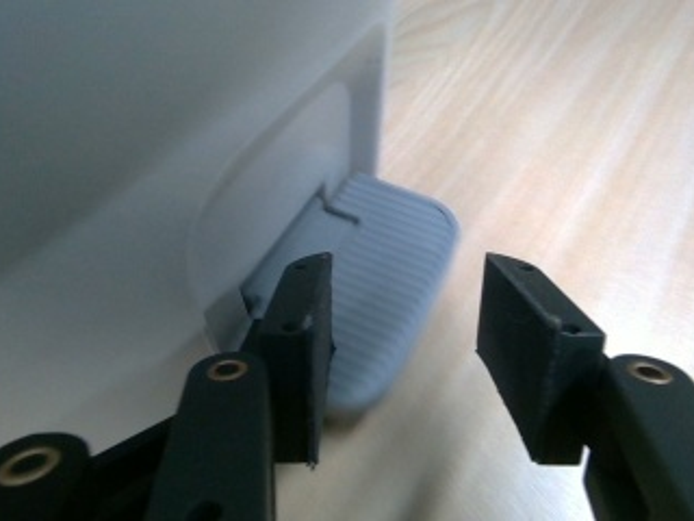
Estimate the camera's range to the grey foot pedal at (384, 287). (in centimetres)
11.5
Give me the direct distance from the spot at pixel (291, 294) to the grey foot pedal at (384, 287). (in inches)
1.5
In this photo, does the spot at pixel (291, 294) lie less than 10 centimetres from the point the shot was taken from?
Yes.
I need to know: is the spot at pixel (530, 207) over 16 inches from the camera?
No.
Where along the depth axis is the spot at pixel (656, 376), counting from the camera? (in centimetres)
6.5
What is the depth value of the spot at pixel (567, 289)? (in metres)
0.147
